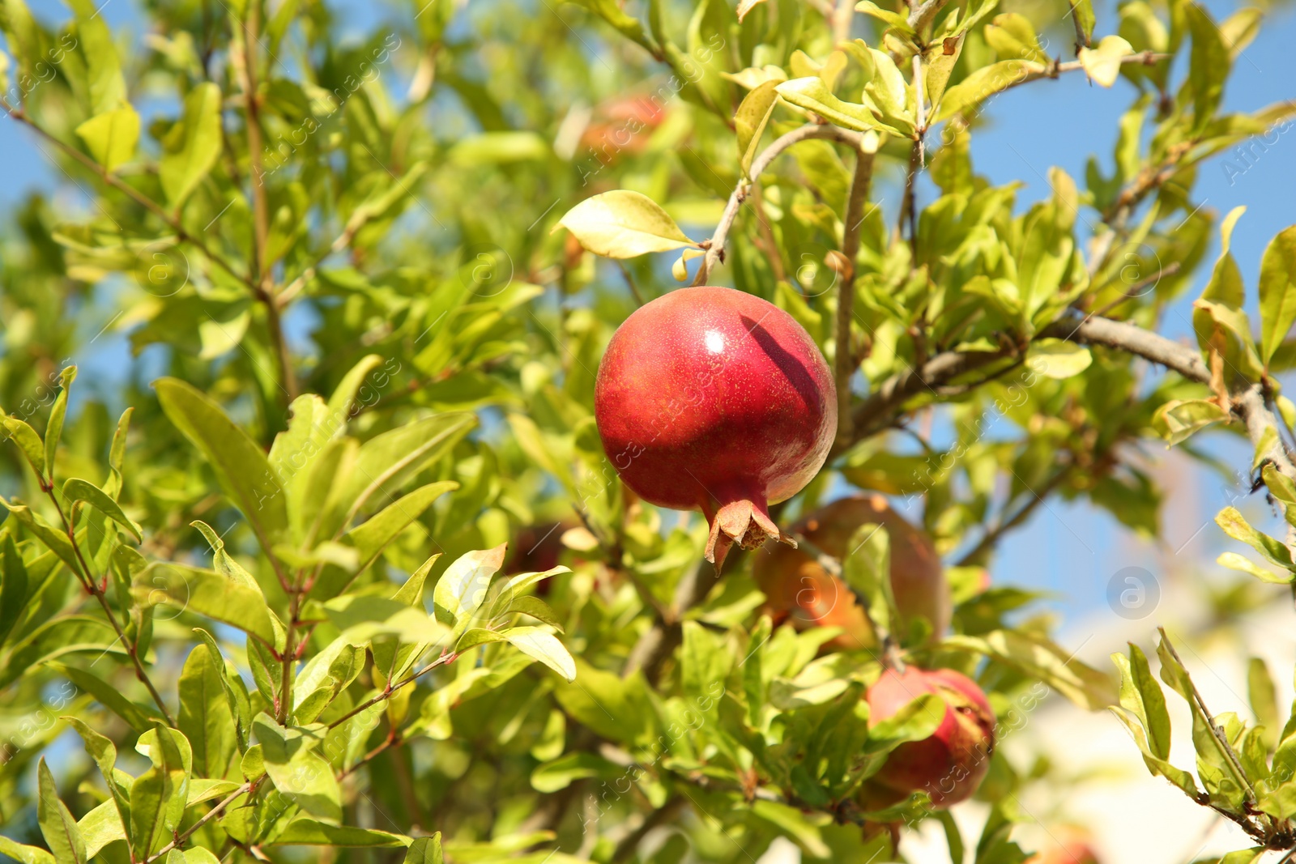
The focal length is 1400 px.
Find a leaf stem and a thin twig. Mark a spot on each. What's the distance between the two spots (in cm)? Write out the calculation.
Leaf stem: pixel (109, 610), depth ≈ 49.5 cm
Thin twig: pixel (849, 287), depth ≈ 53.0 cm
Offset in the image plane ≈ 29.1 cm
Depth offset = 53.0 - 49.5 = 3.5 cm
Distance = √(offset in the image plane² + depth offset²) = √(29.1² + 3.5²) = 29.3 cm
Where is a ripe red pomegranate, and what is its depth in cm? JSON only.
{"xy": [716, 408], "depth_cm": 44.7}
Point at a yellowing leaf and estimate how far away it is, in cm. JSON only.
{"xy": [624, 226], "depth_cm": 46.5}
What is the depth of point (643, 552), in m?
0.645
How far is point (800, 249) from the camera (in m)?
0.613
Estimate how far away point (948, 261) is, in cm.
58.8
